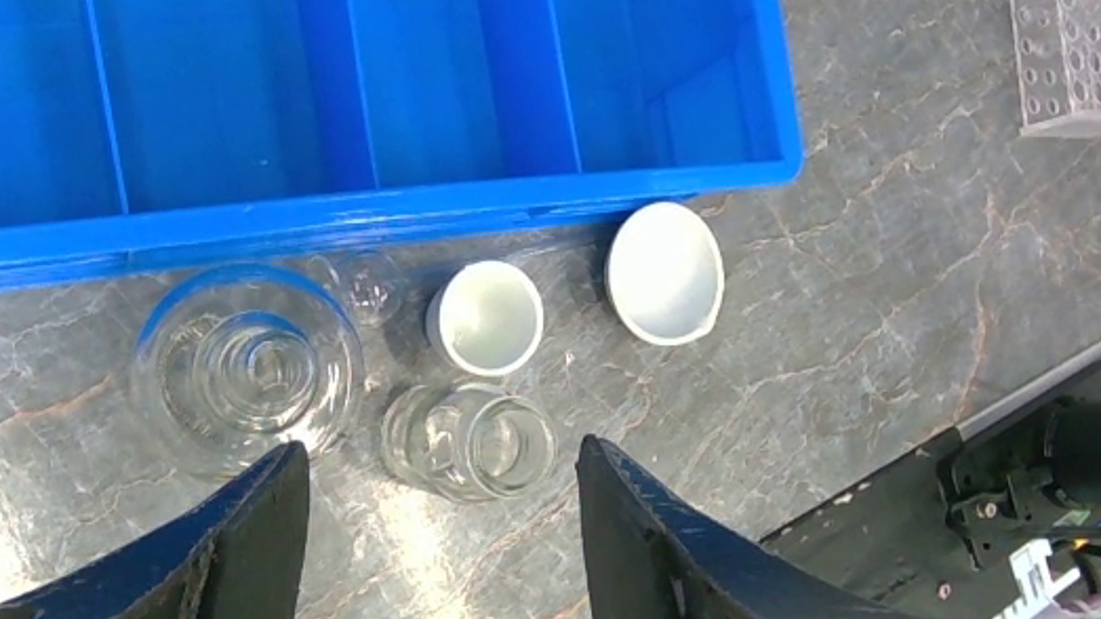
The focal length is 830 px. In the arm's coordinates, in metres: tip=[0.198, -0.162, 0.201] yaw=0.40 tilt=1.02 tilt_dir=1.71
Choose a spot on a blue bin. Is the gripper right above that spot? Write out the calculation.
Blue bin: pixel (57, 64)
Spot straight below the gripper: (266, 441)
Gap right in the picture ≈ -0.079 m
Gap up in the picture ≈ 0.140 m
Picture right, in the arm's axes = (cos(yaw), sin(yaw)) = (cos(0.40), sin(0.40)) = (0.921, 0.389)
Picture up, in the arm's axes = (-sin(yaw), cos(yaw)) = (-0.389, 0.921)
Move = gap right · picture right + gap up · picture up = -0.079 · (0.921, 0.389) + 0.140 · (-0.389, 0.921) = (-0.127, 0.098) m
Goal = tip + move = (0.198, -0.162) + (-0.127, 0.098) = (0.071, -0.064) m
Distance to move = √((-0.127)² + 0.098²) = 0.160 m
Lined up (within 0.02 m)? 0.160 ≥ 0.02, so no
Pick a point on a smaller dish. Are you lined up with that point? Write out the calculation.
Smaller dish: pixel (666, 270)
Spot straight below the gripper: (266, 441)
Gap right in the picture ≈ 0.180 m
Gap up in the picture ≈ 0.077 m
Picture right, in the arm's axes = (cos(yaw), sin(yaw)) = (cos(0.40), sin(0.40)) = (0.921, 0.389)
Picture up, in the arm's axes = (-sin(yaw), cos(yaw)) = (-0.389, 0.921)
Move = gap right · picture right + gap up · picture up = 0.180 · (0.921, 0.389) + 0.077 · (-0.389, 0.921) = (0.136, 0.141) m
Goal = tip + move = (0.198, -0.162) + (0.136, 0.141) = (0.334, -0.021) m
Distance to move = √(0.136² + 0.141²) = 0.196 m
Lined up (within 0.02 m)? 0.196 ≥ 0.02, so no
